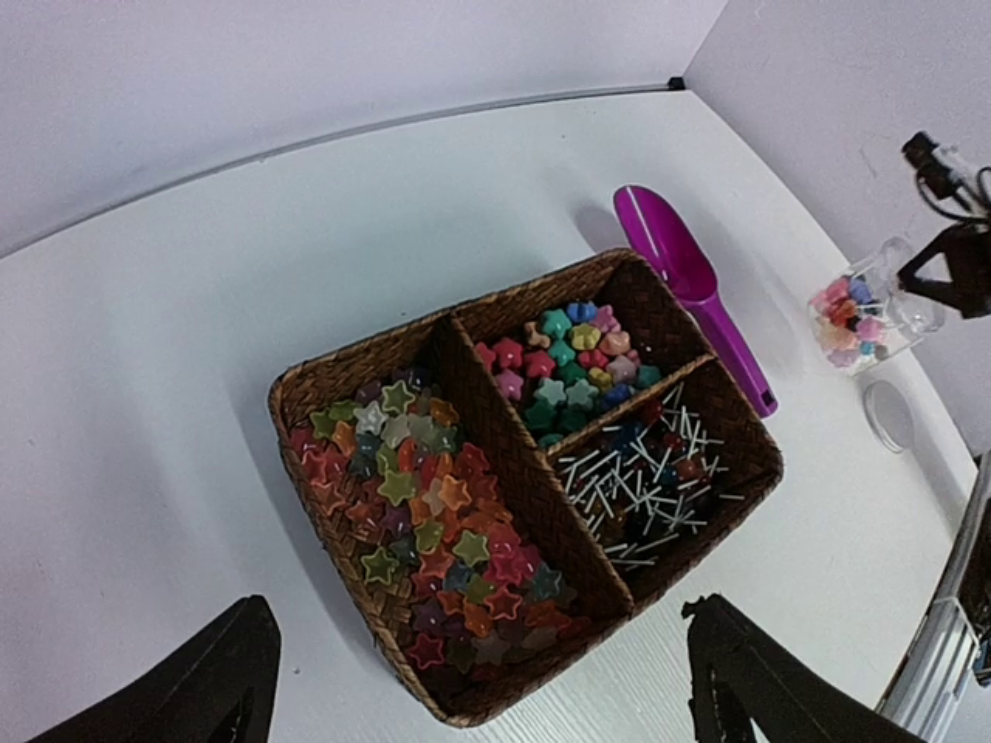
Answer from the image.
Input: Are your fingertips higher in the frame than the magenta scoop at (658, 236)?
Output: No.
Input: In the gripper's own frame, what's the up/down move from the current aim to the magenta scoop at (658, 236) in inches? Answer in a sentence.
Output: Measured in the wrist cam image, the magenta scoop's vertical distance from the end effector's aim line is 0.2in up.
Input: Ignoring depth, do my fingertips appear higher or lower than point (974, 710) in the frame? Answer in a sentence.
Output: The fingertips are higher in the frame.
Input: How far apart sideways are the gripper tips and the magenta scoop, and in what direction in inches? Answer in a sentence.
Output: Measured sideways from the fingers, the position of the magenta scoop is 5.9in right.
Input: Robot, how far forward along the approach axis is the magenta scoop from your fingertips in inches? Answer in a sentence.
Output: Only counting the approach direction, the magenta scoop is forward of the fingertip plane by 14.4in.
